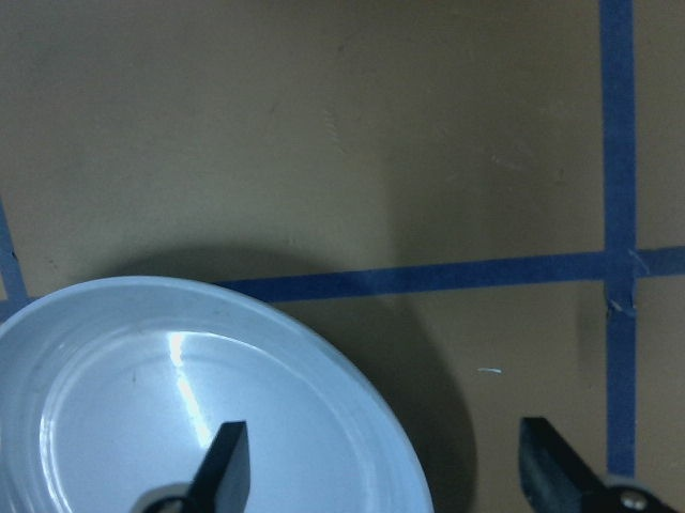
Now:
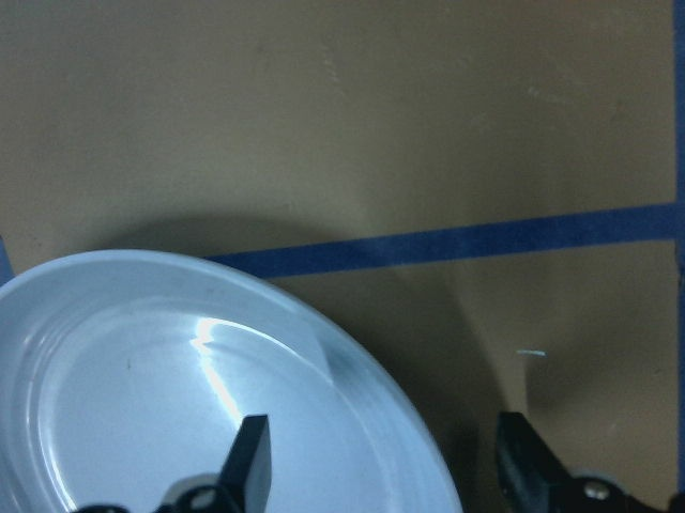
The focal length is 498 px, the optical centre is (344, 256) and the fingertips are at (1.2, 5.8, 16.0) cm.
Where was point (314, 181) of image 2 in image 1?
[313, 221]
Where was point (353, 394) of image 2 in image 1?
[339, 405]
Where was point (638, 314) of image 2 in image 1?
[576, 340]
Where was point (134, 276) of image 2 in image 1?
[150, 299]
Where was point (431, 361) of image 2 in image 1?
[407, 376]
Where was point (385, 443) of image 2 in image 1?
[366, 448]
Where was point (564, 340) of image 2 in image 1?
[517, 360]
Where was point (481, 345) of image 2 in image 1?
[448, 363]
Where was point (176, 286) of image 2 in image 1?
[185, 308]
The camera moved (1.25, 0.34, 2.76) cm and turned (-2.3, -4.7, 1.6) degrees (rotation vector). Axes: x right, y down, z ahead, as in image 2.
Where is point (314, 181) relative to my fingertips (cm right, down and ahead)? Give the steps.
Match in image 1: (313, 221)
Lens distortion: small
With the camera's turn undone = (313, 221) rotated by (2.3, 4.7, -1.6) degrees = (353, 201)
Shift in x = 353 - 314 = 39 px
Pixels from centre = 353 - 344 = 9 px
Depth = (focal length · move right - pixels from centre · move ahead) / shift = (498 · 1.25 - 9 · 2.76) / 39 = (622.5 - 24.84) / 39 = 597.66 / 39 = 15.3 cm
Right of the camera = (x - centre x) · depth / focal length = (314 - 344) · 15.3 / 498 = -0.9 cm
Down from the camera = (y - centre y) · depth / focal length = (181 - 256) · 15.3 / 498 = -2.3 cm
From the fingertips = (right, down, depth) - fingertips = (-0.9, -2.3, 15.3) - (1.2, 5.8, 16.0) = (-2.1, -8.1, -0.7) cm
If I closed now, would that point be between the fingertips? no
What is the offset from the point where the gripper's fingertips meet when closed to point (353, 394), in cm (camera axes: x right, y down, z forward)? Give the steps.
Match in image 1: (339, 405)
Lens distortion: small
With the camera's turn undone = (339, 405) rotated by (2.3, 4.7, -1.6) degrees = (384, 383)
Shift in x = 384 - 353 = 31 px
Pixels from centre = 384 - 344 = 40 px
Depth = (focal length · move right - pixels from centre · move ahead) / shift = (498 · 1.25 - 40 · 2.76) / 31 = (622.5 - 110.4) / 31 = 512.1 / 31 = 16.5 cm
Right of the camera = (x - centre x) · depth / focal length = (353 - 344) · 16.5 / 498 = 0.3 cm
Down from the camera = (y - centre y) · depth / focal length = (394 - 256) · 16.5 / 498 = 4.6 cm
From the fingertips = (right, down, depth) - fingertips = (0.3, 4.6, 16.5) - (1.2, 5.8, 16.0) = (-0.9, -1.2, 0.5) cm
If I closed now, would that point be between the fingertips? maybe
